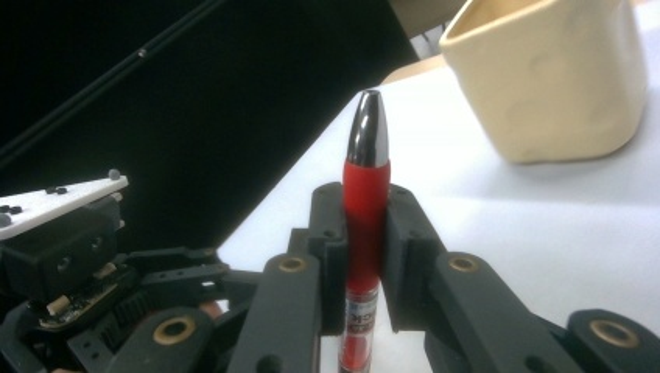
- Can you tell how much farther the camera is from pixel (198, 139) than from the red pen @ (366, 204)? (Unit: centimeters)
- around 109.9 cm
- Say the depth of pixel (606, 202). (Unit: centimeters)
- around 19.3 cm
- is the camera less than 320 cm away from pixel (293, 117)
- yes
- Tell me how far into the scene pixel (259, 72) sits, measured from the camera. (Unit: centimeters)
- around 130.8 cm
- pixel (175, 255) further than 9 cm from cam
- yes
